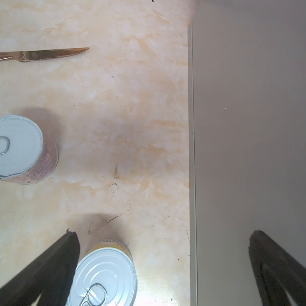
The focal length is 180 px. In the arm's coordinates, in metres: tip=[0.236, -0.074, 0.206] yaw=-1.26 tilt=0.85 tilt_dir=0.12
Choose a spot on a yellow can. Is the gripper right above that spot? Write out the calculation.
Yellow can: at (105, 276)
Spot straight below the gripper: (133, 225)
Offset right in the image: about -0.033 m
Offset up in the image: about -0.046 m
Image right, in the arm's axes = (cos(yaw), sin(yaw)) = (cos(-1.26), sin(-1.26)) = (0.306, -0.952)
Image up, in the arm's axes = (-sin(yaw), cos(yaw)) = (0.952, 0.306)
Move = offset right * image right + offset up * image up = -0.033 * (0.306, -0.952) + (-0.046) * (0.952, 0.306) = (-0.054, 0.017) m
Target = tip + move = (0.236, -0.074) + (-0.054, 0.017) = (0.182, -0.057) m
Distance to move = sqrt((-0.054)^2 + 0.017^2) = 0.057 m
Lined up (within 0.02 m)? 0.057 >= 0.02, so no
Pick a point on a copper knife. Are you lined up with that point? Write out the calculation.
Copper knife: at (13, 56)
Spot straight below the gripper: (133, 225)
Offset right in the image: about -0.219 m
Offset up in the image: about 0.255 m
Image right, in the arm's axes = (cos(yaw), sin(yaw)) = (cos(-1.26), sin(-1.26)) = (0.306, -0.952)
Image up, in the arm's axes = (-sin(yaw), cos(yaw)) = (0.952, 0.306)
Move = offset right * image right + offset up * image up = -0.219 * (0.306, -0.952) + 0.255 * (0.952, 0.306) = (0.176, 0.287) m
Target = tip + move = (0.236, -0.074) + (0.176, 0.287) = (0.412, 0.213) m
Distance to move = sqrt(0.176^2 + 0.287^2) = 0.337 m
Lined up (within 0.02 m)? 0.337 >= 0.02, so no
